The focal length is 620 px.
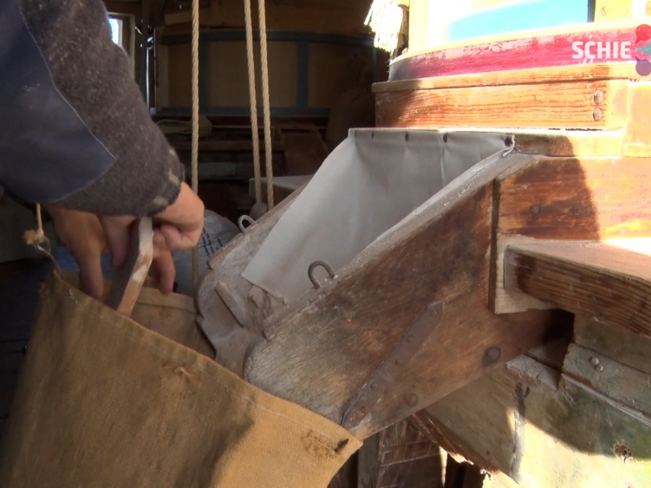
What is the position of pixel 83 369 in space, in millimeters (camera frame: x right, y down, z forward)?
(-406, 211, 1023)

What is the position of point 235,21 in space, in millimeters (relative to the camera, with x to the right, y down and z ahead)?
(-831, -2050, 5667)

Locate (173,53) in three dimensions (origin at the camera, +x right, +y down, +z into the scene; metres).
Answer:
(-1.44, -1.82, 5.84)

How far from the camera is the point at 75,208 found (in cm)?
72

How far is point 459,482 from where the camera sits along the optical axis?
5.90 feet

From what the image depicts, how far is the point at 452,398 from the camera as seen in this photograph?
4.50ft

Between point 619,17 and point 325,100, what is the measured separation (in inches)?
184

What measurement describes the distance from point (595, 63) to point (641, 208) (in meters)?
0.26

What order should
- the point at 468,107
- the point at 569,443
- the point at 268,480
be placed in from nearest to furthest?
the point at 268,480 → the point at 569,443 → the point at 468,107

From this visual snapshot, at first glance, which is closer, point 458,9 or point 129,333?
point 129,333

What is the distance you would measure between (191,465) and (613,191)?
2.46 ft

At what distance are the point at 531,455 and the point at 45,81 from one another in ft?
3.31

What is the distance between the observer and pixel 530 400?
3.73ft

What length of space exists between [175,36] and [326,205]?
4921 mm

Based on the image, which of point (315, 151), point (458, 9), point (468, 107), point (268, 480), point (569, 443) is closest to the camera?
point (268, 480)

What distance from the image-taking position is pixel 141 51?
6.77 metres

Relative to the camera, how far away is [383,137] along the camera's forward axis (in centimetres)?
143

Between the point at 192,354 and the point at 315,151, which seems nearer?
the point at 192,354

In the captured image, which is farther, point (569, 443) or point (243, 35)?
point (243, 35)

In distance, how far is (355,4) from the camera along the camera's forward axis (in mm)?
5973

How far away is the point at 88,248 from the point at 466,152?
720 mm

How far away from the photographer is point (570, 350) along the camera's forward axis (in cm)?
101

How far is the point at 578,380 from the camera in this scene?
101 cm
